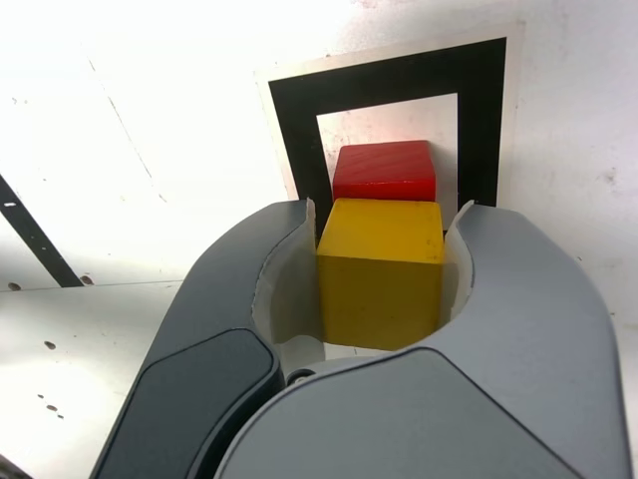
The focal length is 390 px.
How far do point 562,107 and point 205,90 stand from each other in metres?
0.155

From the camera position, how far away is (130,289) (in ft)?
0.874

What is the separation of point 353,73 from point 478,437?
0.488ft

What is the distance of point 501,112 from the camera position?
16.5cm

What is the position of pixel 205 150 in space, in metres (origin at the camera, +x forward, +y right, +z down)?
(0.195, -0.055, -0.045)

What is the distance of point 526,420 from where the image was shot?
0.052 meters

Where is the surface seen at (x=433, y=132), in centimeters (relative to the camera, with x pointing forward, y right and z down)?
(17.4, 5.3, -4.8)

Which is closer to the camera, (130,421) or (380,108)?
(130,421)

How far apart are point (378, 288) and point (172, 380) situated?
0.069 meters

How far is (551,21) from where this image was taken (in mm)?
144

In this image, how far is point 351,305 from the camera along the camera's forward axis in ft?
0.410

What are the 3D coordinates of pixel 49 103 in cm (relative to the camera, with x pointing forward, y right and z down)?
(19.1, -13.2, -6.8)

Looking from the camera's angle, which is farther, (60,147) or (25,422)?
(25,422)

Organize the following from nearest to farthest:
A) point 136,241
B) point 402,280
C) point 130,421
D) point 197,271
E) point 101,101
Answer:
point 130,421 → point 197,271 → point 402,280 → point 101,101 → point 136,241

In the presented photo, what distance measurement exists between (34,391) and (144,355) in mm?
159

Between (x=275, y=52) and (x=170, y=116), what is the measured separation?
61mm

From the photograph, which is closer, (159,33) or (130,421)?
(130,421)

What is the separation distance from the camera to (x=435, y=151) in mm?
179

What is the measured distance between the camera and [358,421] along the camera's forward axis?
0.054m

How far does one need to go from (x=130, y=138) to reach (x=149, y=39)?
0.167 feet

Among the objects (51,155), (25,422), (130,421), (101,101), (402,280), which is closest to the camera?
(130,421)

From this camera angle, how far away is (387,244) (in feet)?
0.396

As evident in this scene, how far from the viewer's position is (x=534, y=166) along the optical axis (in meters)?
0.177
